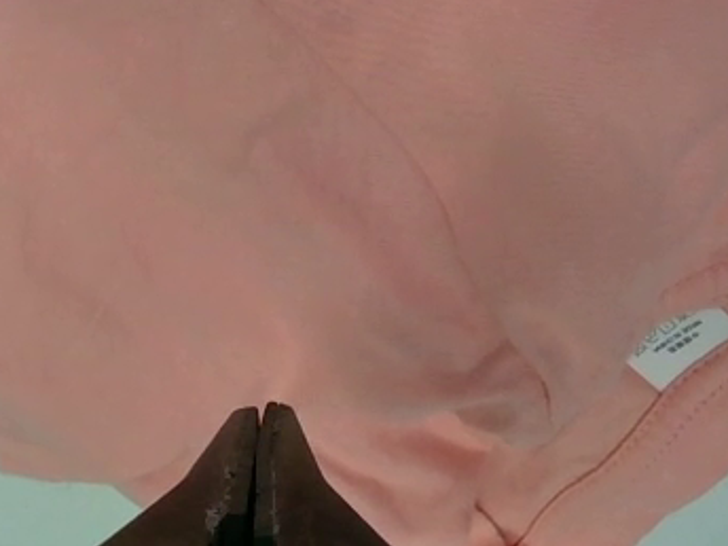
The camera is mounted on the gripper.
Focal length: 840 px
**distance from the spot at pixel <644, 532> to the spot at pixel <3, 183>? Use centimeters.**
approximately 18.4 cm

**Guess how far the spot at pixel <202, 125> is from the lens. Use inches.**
approximately 6.9 in

